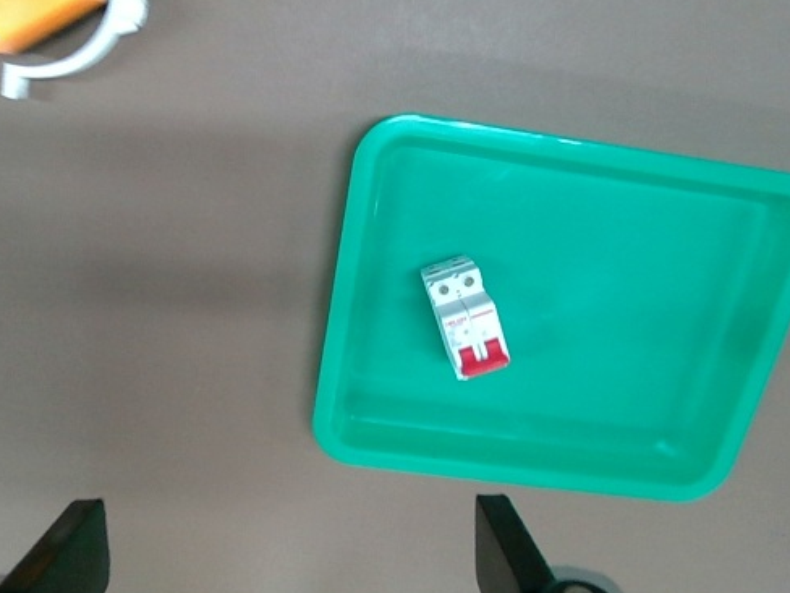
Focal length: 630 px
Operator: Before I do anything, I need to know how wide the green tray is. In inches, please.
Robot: 12.9 inches wide.
